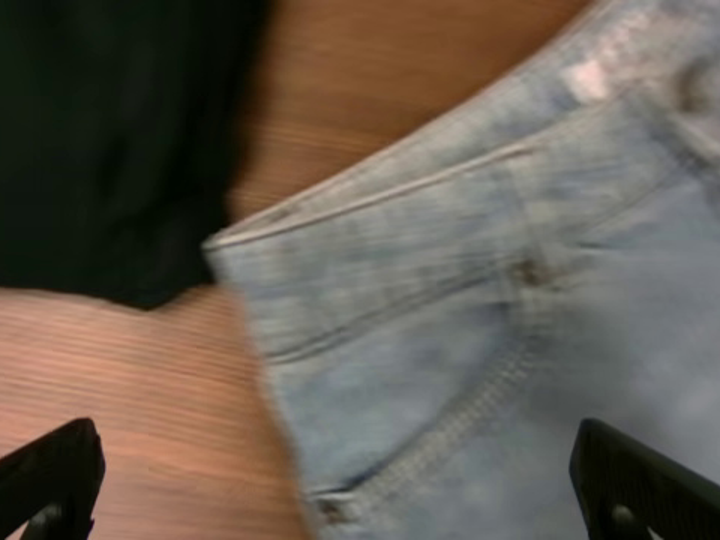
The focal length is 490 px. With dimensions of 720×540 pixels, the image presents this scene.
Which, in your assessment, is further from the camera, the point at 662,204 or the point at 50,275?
the point at 662,204

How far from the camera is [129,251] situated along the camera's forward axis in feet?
0.472

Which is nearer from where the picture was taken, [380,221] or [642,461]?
[642,461]

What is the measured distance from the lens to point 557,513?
0.615 ft

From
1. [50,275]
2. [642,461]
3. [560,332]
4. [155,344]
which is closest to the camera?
[642,461]

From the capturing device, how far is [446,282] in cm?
18.1

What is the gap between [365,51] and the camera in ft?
0.599

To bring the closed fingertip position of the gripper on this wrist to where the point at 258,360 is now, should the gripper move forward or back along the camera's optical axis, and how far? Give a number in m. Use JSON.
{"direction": "forward", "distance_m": 0.077}

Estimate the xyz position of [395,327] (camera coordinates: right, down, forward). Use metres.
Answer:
(0.013, 0.021, 0.179)

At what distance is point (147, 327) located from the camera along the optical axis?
0.167 meters

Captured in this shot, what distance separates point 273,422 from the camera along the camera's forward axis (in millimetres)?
172

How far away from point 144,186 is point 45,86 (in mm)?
38

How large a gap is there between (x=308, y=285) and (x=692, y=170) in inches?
6.44

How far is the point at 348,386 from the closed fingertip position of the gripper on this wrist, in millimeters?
81

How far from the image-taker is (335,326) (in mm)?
175

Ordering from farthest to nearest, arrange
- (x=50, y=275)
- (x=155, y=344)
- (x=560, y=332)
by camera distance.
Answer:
(x=560, y=332) → (x=155, y=344) → (x=50, y=275)

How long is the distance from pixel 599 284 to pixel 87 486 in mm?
182

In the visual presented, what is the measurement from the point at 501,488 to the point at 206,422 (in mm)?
112

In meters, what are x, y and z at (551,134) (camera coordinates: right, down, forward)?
(0.075, -0.053, 0.193)

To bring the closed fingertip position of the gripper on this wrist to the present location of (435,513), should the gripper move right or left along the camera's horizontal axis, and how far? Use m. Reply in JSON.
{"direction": "right", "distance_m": 0.033}

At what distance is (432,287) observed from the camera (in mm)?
180

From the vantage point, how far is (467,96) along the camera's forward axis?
0.189 metres

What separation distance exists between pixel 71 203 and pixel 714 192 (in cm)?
23.8

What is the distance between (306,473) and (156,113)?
12.9 centimetres

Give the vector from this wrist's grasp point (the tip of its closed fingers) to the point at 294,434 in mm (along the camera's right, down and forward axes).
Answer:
(-19, 25, 78)

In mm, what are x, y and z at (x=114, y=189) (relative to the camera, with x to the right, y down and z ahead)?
(-69, -23, 134)

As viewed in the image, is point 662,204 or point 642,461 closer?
point 642,461
